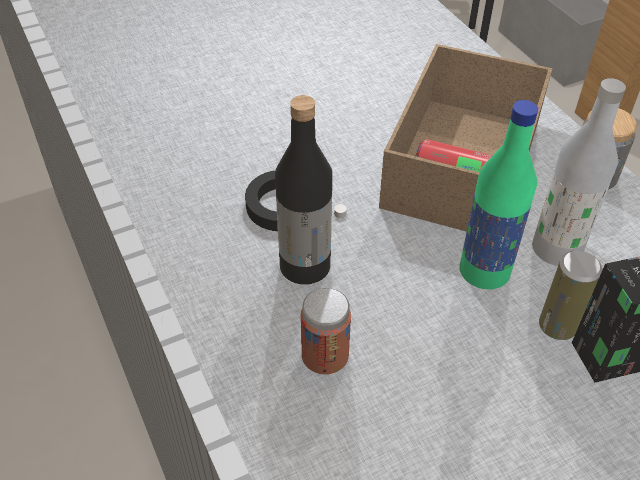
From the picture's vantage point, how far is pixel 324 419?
38.81 inches

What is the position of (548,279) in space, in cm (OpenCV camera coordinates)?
(33.6, 5.8, 114.2)

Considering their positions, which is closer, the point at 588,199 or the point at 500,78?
the point at 588,199

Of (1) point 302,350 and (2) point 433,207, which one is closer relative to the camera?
(1) point 302,350

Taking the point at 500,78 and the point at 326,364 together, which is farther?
the point at 500,78

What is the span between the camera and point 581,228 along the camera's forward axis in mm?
1099

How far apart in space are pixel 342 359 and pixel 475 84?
0.604 m

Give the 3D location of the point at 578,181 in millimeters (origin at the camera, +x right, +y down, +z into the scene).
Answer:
(345, -78, 1037)

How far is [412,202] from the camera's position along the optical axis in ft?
3.950

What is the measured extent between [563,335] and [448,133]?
452mm

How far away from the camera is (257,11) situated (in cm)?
162.9

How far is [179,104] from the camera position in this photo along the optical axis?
4.648ft

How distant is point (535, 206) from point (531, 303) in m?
0.200

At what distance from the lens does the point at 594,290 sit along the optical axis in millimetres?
979

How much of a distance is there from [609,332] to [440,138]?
508 millimetres

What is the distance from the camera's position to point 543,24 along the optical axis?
114.00 inches

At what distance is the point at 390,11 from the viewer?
5.351ft

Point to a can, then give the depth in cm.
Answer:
[569,294], 99.5 cm
